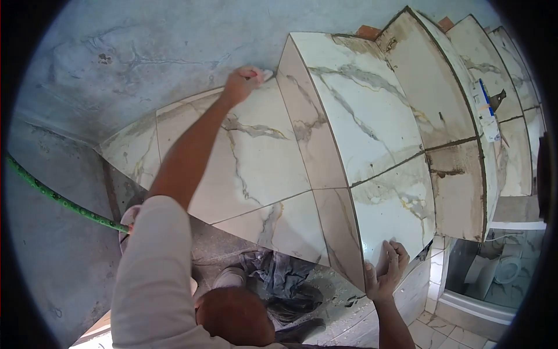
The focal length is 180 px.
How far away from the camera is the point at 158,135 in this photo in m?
0.429

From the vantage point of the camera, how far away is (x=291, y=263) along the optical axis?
566mm

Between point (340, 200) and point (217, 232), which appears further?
point (217, 232)

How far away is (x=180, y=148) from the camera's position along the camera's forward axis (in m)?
0.271

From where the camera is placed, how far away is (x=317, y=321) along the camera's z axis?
58.3 cm

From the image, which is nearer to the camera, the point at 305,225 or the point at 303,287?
the point at 305,225

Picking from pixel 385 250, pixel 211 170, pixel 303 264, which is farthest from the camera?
pixel 303 264

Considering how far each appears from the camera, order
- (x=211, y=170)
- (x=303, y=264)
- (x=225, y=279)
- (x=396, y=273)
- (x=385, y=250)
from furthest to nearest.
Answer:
1. (x=303, y=264)
2. (x=225, y=279)
3. (x=211, y=170)
4. (x=385, y=250)
5. (x=396, y=273)

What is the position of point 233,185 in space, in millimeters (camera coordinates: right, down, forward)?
(-119, 20, 461)

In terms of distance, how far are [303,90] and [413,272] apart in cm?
110.8

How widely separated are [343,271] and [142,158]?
660mm

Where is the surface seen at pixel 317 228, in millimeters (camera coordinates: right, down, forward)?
(111, 147, 498)

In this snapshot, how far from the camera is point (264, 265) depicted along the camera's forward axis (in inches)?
21.24

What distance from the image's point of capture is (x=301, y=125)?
0.444 meters

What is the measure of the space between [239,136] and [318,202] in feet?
0.931

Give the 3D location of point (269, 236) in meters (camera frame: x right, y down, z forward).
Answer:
(-0.025, 0.160, 0.470)

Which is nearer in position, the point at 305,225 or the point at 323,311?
the point at 305,225

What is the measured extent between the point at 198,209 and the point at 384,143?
482 mm

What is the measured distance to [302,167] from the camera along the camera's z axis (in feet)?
1.646

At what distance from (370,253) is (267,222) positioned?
0.899 ft

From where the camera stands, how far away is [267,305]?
0.546m

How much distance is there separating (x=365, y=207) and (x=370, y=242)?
7.6cm

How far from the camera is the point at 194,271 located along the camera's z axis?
0.530 meters
